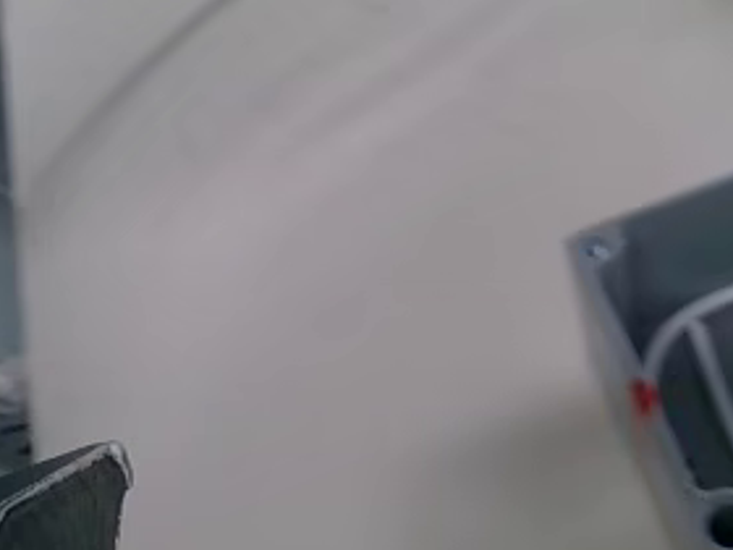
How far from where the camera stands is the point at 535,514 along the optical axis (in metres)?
0.200

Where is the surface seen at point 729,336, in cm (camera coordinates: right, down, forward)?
(7.4, 1.3, 20.7)

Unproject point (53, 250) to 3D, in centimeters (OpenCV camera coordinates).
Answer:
(-8.5, -0.6, 28.1)

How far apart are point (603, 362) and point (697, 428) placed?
0.025 metres

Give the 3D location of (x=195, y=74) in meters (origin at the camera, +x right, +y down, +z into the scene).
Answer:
(-0.050, -0.058, 0.307)

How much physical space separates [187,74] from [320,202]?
0.230 ft

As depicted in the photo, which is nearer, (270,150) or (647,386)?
(647,386)

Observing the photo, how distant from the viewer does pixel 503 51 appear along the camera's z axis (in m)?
0.282

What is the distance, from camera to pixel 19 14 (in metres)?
0.340

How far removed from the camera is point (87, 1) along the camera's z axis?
1.103ft

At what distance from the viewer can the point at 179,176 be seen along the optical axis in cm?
28.5

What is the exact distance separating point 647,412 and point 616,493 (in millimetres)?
33

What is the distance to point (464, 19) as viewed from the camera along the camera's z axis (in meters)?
0.293

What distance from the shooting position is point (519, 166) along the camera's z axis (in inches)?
10.13

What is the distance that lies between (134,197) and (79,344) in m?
0.047

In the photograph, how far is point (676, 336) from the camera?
20.1cm

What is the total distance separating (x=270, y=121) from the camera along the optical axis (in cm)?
28.9

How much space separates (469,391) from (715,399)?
5.2 cm

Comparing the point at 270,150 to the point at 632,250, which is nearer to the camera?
the point at 632,250

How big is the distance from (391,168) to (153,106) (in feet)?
0.262
